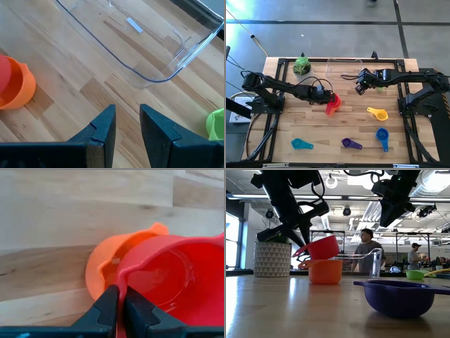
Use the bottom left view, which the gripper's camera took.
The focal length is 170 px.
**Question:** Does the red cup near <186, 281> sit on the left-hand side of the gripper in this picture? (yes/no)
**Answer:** no

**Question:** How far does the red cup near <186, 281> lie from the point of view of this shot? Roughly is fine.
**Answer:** approx. 5 inches

